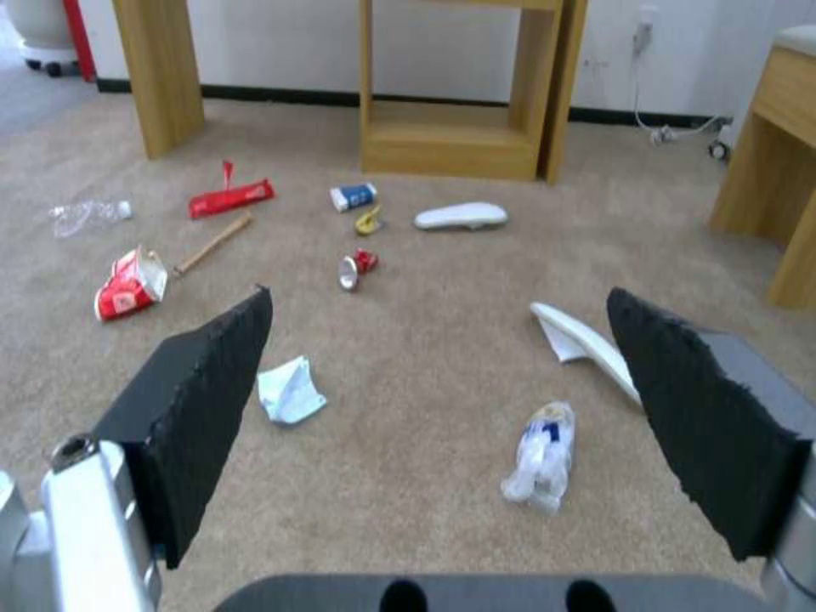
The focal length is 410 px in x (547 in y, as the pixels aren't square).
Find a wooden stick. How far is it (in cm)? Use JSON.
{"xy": [245, 219], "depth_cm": 105.4}
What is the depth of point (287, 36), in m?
1.74
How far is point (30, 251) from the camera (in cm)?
92.6
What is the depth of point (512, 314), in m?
0.85
